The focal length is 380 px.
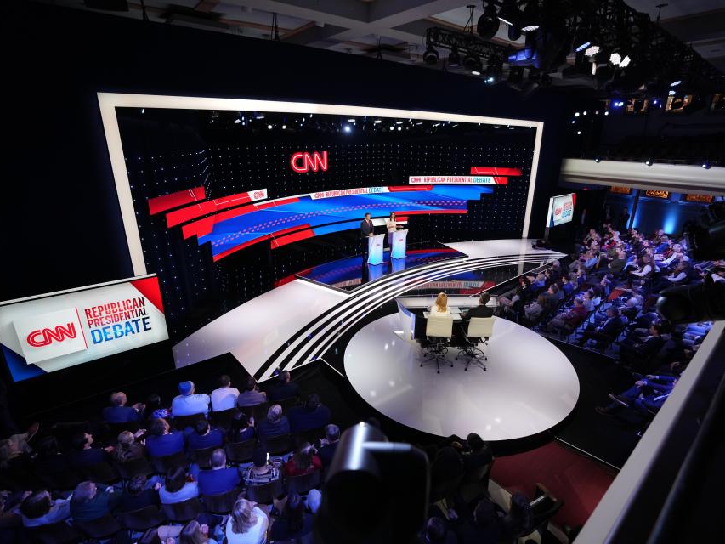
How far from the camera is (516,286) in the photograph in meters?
9.12

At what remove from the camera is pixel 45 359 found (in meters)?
4.70

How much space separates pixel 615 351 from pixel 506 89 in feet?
25.9

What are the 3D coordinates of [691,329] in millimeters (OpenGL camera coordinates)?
(5392, -941, -5956)

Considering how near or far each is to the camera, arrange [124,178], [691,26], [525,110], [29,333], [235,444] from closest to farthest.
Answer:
[235,444] → [29,333] → [124,178] → [691,26] → [525,110]

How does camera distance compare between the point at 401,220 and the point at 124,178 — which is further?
the point at 401,220

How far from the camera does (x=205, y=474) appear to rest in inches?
126

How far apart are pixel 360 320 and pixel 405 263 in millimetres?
3451

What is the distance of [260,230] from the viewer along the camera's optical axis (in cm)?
885

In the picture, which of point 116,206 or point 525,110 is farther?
point 525,110

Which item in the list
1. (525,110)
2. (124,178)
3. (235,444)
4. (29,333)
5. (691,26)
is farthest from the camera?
(525,110)

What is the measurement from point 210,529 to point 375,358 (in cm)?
307

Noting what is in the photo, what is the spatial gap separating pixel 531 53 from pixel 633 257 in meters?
7.81

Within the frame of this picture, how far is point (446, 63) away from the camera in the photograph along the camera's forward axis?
30.3 feet

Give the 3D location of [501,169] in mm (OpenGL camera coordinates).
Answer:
(4693, 3456, -12518)

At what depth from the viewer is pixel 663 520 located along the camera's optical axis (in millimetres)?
696

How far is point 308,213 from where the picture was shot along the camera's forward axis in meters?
9.99

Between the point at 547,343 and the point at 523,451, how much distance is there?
7.83 feet

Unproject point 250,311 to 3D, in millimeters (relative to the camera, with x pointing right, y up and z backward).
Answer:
(-2230, -791, -7586)

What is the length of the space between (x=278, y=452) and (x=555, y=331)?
5.23m

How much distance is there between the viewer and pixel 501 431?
4.30m

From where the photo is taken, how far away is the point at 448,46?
23.8 ft

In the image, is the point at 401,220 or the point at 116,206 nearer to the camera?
the point at 116,206
